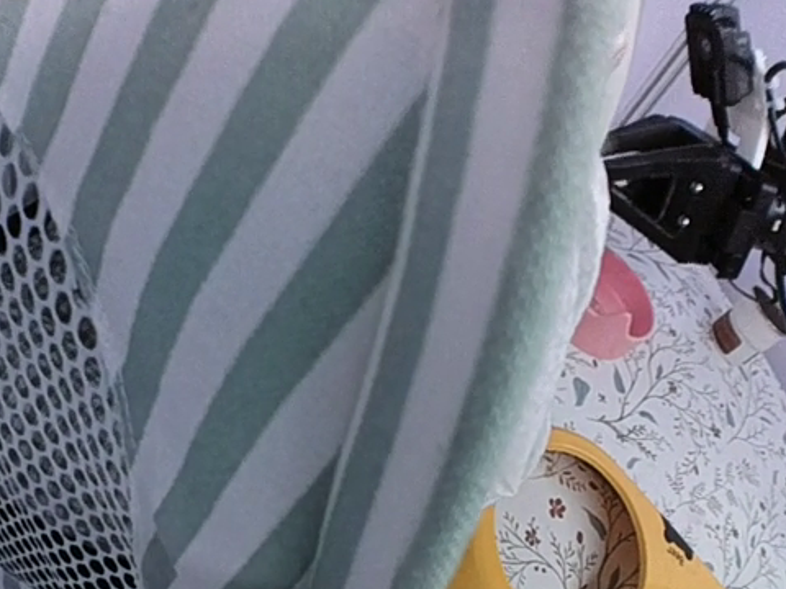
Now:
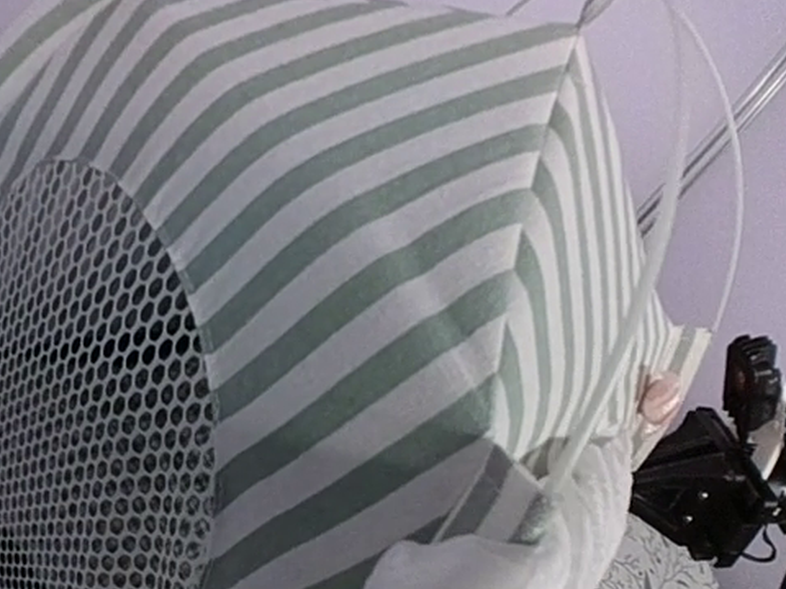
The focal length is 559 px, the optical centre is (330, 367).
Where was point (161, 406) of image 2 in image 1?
moved
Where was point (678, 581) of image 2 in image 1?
[761, 418]
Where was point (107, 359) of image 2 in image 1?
moved
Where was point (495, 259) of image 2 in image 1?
out of view
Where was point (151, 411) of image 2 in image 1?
moved
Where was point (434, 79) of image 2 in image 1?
out of view
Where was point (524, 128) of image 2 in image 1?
out of view
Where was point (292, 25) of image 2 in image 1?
out of view
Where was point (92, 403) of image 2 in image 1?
moved
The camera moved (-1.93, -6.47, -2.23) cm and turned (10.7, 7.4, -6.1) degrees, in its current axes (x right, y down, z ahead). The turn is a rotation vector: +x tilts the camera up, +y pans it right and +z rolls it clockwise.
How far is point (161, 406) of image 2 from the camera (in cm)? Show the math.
Same point in image 1: it moved, so can't triangulate
Depth by eye ≈ 15.7 cm
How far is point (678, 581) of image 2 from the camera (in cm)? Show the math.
Same point in image 1: (761, 418)
Lens distortion: too large to triangulate
Depth by eye ≈ 61.6 cm
